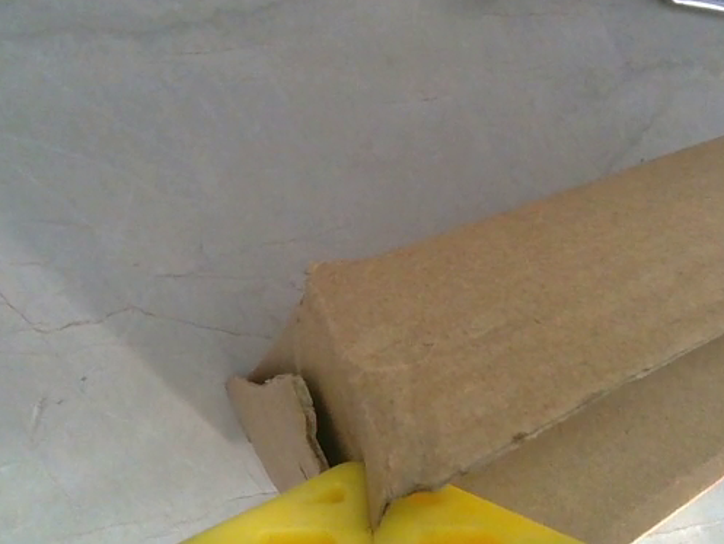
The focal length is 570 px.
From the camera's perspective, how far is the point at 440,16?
296 mm

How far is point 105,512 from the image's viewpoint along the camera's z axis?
0.736ft

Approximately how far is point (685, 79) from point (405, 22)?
0.186 m

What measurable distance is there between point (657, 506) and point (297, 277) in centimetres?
18.0

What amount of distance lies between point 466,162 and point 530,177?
3.9 cm

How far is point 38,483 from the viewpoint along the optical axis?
0.218m

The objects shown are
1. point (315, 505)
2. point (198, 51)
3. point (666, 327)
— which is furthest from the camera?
point (198, 51)

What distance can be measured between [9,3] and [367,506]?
25.4 centimetres

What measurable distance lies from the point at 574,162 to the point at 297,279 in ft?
0.555

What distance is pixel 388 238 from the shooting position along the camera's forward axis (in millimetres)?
275

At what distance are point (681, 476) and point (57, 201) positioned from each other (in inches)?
9.10

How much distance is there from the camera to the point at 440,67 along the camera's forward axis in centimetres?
29.4

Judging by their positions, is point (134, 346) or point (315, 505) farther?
point (134, 346)

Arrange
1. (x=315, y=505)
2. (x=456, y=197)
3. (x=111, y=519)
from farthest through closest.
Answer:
(x=456, y=197) → (x=111, y=519) → (x=315, y=505)

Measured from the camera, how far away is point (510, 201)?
29.9cm

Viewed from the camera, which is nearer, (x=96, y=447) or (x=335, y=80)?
(x=96, y=447)

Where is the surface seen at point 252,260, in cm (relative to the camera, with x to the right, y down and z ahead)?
(-4.8, -0.5, 25.3)

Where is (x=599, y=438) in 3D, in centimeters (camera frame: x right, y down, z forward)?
(4.7, 3.3, 11.1)

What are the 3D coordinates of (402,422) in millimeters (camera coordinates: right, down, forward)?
(6, 23, 86)

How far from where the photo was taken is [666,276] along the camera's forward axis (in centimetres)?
12.8

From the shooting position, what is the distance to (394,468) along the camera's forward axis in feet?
0.256

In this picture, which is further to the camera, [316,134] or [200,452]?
[316,134]

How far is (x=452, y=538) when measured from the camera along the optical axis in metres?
0.070
